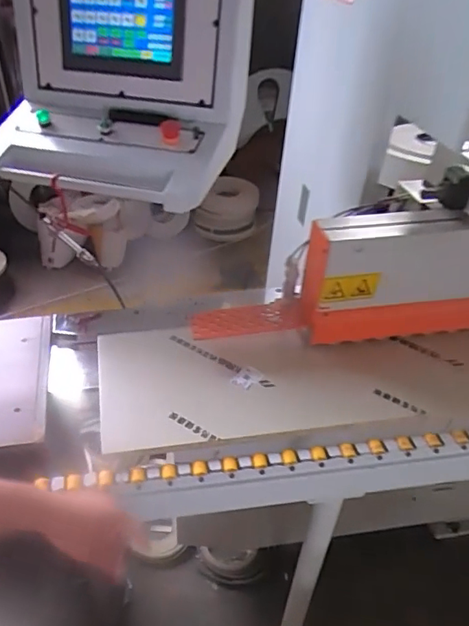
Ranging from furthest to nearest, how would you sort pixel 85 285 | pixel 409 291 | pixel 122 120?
pixel 85 285 → pixel 122 120 → pixel 409 291

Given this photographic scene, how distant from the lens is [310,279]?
951 millimetres

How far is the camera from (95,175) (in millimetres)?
1050

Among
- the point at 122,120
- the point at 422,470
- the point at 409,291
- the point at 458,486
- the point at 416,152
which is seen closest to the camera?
the point at 422,470

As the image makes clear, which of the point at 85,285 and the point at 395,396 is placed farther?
the point at 85,285

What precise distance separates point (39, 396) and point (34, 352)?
135 mm

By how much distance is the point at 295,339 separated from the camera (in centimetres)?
99.3

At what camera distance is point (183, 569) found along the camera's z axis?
1.543 meters

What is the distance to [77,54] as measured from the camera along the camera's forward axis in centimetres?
118.3

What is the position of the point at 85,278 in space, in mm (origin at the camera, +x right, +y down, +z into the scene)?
(-838, -181, 2777)

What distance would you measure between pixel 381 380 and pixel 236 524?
2.299 feet

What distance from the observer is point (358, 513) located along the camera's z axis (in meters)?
1.493

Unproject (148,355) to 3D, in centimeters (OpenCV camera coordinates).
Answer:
(-17.3, 8.6, 98.0)

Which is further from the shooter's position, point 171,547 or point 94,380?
point 171,547

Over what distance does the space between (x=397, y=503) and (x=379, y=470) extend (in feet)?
2.431

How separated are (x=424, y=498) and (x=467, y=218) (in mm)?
901

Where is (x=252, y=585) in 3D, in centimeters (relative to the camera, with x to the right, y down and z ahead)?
(5.6, 86.7, 152.9)

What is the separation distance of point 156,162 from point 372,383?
60.2cm

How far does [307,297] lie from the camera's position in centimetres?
97.0

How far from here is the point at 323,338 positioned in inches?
39.97

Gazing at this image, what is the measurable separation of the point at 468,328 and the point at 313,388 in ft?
1.226

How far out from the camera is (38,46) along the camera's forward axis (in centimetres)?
114.1

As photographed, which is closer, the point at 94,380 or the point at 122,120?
the point at 94,380
